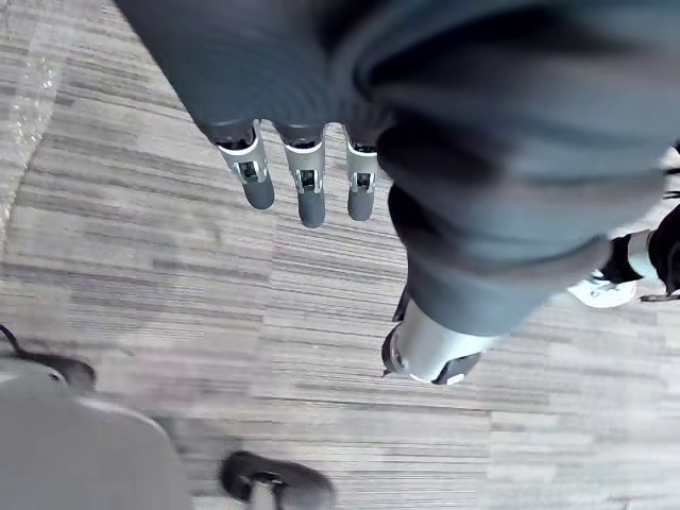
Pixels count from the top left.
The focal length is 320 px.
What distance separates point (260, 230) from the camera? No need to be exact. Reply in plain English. Close to 53 centimeters.
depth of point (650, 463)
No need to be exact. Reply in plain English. Around 79 centimeters.
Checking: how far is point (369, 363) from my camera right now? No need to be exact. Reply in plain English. It's roughly 58 centimeters from the lens.
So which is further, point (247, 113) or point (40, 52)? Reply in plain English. The farther one is point (40, 52).
